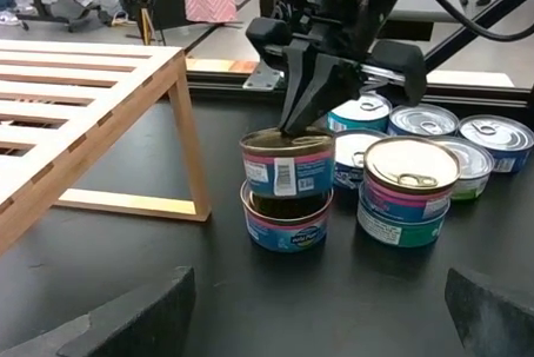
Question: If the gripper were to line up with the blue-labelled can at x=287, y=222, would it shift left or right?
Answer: left

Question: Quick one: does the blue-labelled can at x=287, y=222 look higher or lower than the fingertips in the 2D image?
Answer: Higher.

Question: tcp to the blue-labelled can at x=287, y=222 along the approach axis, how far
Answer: 216 millimetres forward.

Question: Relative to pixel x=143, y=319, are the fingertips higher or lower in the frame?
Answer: Higher.

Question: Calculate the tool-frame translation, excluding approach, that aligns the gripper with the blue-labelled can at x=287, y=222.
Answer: 11 millimetres left and 64 millimetres down.

